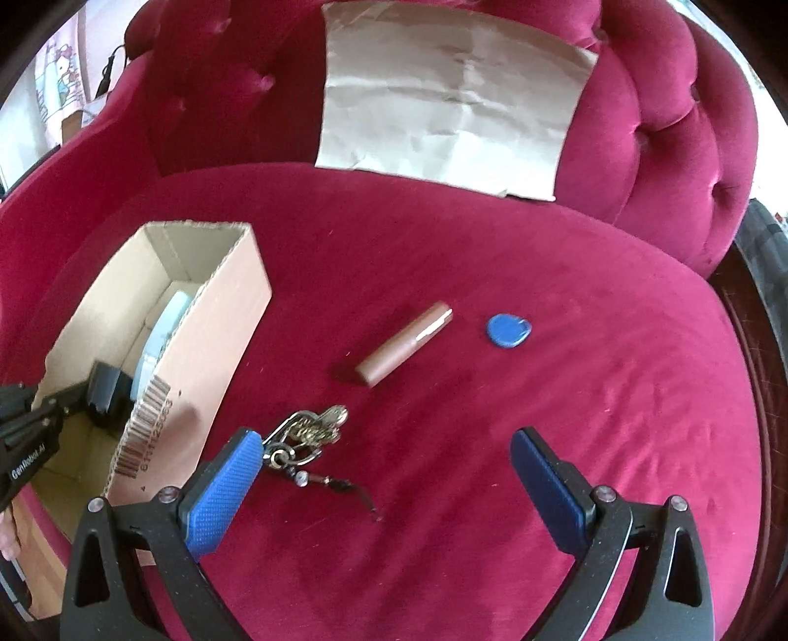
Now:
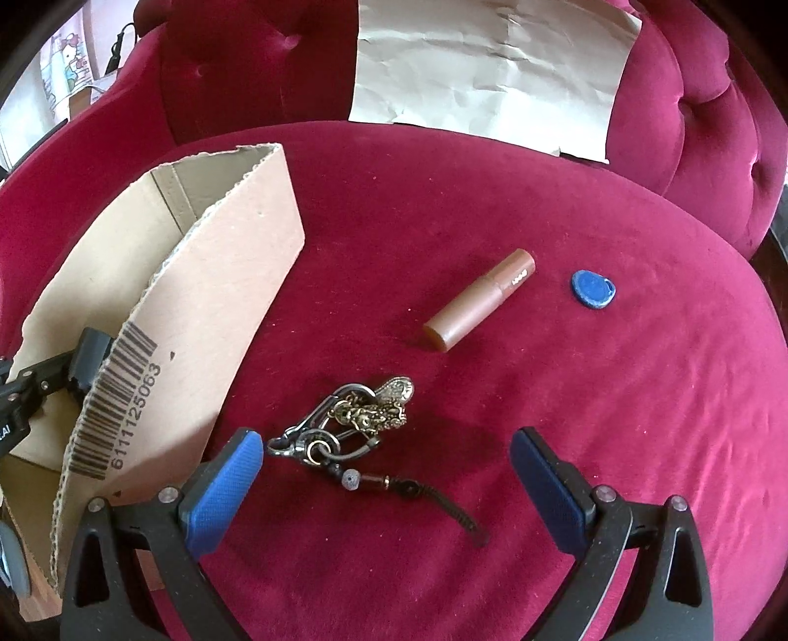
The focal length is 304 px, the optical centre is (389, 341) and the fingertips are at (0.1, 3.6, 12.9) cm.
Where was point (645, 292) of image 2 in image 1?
[564, 327]
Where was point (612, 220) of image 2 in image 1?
[542, 260]
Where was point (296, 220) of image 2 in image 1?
[263, 283]
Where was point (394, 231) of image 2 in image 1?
[341, 282]
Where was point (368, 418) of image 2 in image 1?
[312, 436]
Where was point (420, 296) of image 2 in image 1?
[357, 342]
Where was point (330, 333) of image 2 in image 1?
[287, 372]
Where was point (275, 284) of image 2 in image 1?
[247, 335]
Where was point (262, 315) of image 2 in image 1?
[238, 360]
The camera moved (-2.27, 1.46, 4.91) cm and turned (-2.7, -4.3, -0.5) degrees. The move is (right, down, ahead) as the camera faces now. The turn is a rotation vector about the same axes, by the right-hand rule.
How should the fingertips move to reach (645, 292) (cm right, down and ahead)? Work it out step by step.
Match in image 1: (564, 327)
Lens distortion: too large to triangulate
Depth by eye ≈ 15.2 cm
Right of the camera ≈ 17.8 cm
Down from the camera ≈ -3.4 cm
Offset = (right, down, depth) - fingertips = (17.8, -3.4, 15.2) - (0.1, 3.6, 12.9) = (17.7, -7.0, 2.3) cm
Between the fingers? no
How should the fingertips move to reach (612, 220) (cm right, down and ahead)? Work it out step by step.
Match in image 1: (542, 260)
Lens distortion: too large to triangulate
Depth by eye ≈ 18.9 cm
Right of the camera ≈ 18.8 cm
Down from the camera ≈ -10.3 cm
Offset = (right, down, depth) - fingertips = (18.8, -10.3, 18.9) - (0.1, 3.6, 12.9) = (18.7, -13.9, 6.0) cm
Between the fingers? no
